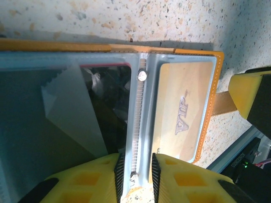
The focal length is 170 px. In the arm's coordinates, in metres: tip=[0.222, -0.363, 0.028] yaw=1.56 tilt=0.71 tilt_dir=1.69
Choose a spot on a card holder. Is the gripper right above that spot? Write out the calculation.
Card holder: pixel (215, 80)
Spot straight below the gripper: (126, 152)
Gap right in the picture: about 0.086 m
Gap up in the picture: about 0.032 m
Picture right, in the arm's axes = (cos(yaw), sin(yaw)) = (cos(1.56), sin(1.56)) = (0.011, 1.000)
Picture up, in the arm's axes = (-sin(yaw), cos(yaw)) = (-1.000, 0.011)
Move = gap right * picture right + gap up * picture up = 0.086 * (0.011, 1.000) + 0.032 * (-1.000, 0.011) = (-0.031, 0.086) m
Goal = tip + move = (0.222, -0.363) + (-0.031, 0.086) = (0.191, -0.277) m
Length of the move = sqrt((-0.031)^2 + 0.086^2) = 0.091 m
Lined up (within 0.02 m)? 0.091 >= 0.02, so no
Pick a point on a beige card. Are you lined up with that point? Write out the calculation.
Beige card: pixel (180, 84)
Spot straight below the gripper: (126, 152)
Gap right in the picture: about 0.042 m
Gap up in the picture: about 0.035 m
Picture right, in the arm's axes = (cos(yaw), sin(yaw)) = (cos(1.56), sin(1.56)) = (0.011, 1.000)
Picture up, in the arm's axes = (-sin(yaw), cos(yaw)) = (-1.000, 0.011)
Move = gap right * picture right + gap up * picture up = 0.042 * (0.011, 1.000) + 0.035 * (-1.000, 0.011) = (-0.035, 0.042) m
Goal = tip + move = (0.222, -0.363) + (-0.035, 0.042) = (0.187, -0.321) m
Length of the move = sqrt((-0.035)^2 + 0.042^2) = 0.055 m
Lined up (within 0.02 m)? 0.055 >= 0.02, so no
